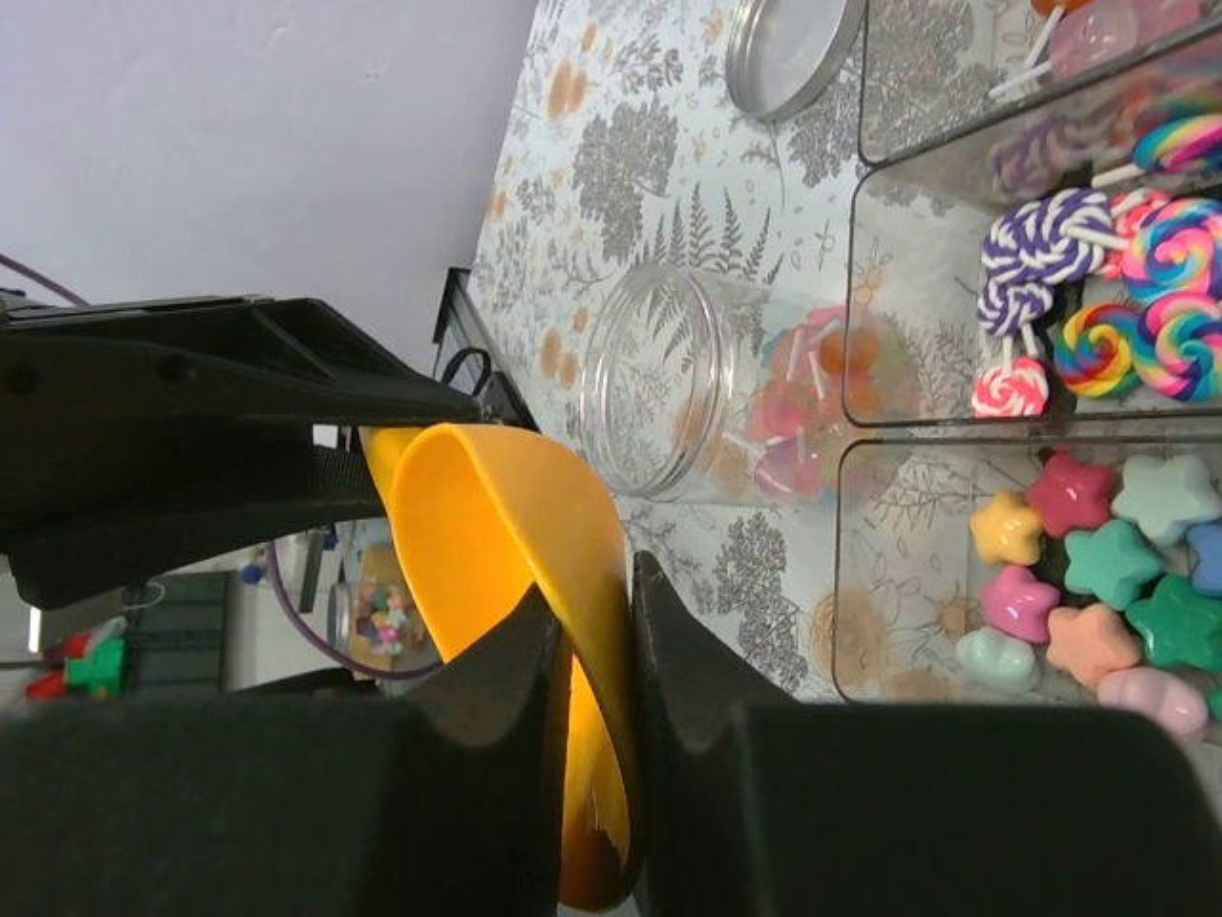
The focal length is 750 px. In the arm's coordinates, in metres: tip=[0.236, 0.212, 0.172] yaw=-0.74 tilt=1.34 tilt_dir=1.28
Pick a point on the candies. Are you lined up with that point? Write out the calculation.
Candies: at (1098, 564)
Where the gripper would land if lowered vertically: (1055, 581)
Offset right in the image ≈ 0.018 m
Offset up in the image ≈ 0.004 m
Image right, in the arm's axes = (cos(yaw), sin(yaw)) = (cos(-0.74), sin(-0.74)) = (0.738, -0.674)
Image up, in the arm's axes = (-sin(yaw), cos(yaw)) = (0.674, 0.738)
Move = offset right × image right + offset up × image up = 0.018 × (0.738, -0.674) + 0.004 × (0.674, 0.738) = (0.016, -0.009) m
Goal = tip + move = (0.236, 0.212) + (0.016, -0.009) = (0.252, 0.203) m
Distance to move = √(0.016² + (-0.009)²) = 0.018 m
Lined up (within 0.02 m)? 0.018 < 0.02, so yes
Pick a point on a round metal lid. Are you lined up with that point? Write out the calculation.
Round metal lid: at (793, 48)
Where the gripper would land if lowered vertically: (1055, 581)
Offset right in the image ≈ -0.098 m
Offset up in the image ≈ 0.254 m
Image right, in the arm's axes = (cos(yaw), sin(yaw)) = (cos(-0.74), sin(-0.74)) = (0.738, -0.674)
Image up, in the arm's axes = (-sin(yaw), cos(yaw)) = (0.674, 0.738)
Move = offset right × image right + offset up × image up = -0.098 × (0.738, -0.674) + 0.254 × (0.674, 0.738) = (0.099, 0.254) m
Goal = tip + move = (0.236, 0.212) + (0.099, 0.254) = (0.335, 0.466) m
Distance to move = √(0.099² + 0.254²) = 0.273 m
Lined up (within 0.02 m)? 0.273 ≥ 0.02, so no
